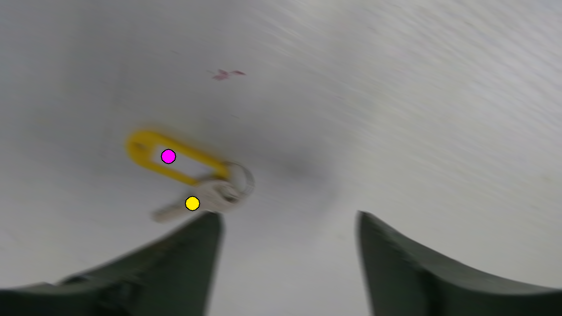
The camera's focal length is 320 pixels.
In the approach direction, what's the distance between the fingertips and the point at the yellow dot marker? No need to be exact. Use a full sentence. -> Along where the gripper points, the separation between its tips and the point at the yellow dot marker is 21 millimeters.
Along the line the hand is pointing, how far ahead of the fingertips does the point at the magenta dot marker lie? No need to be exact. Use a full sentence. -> Looking down the gripper's axis, the fingertips are behind the point at the magenta dot marker by 26 millimeters.
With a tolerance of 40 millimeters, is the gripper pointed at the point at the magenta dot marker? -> nope
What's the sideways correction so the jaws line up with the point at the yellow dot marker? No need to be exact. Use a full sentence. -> Measured sideways from the fingers, the position of the point at the yellow dot marker is 53 millimeters to the left.
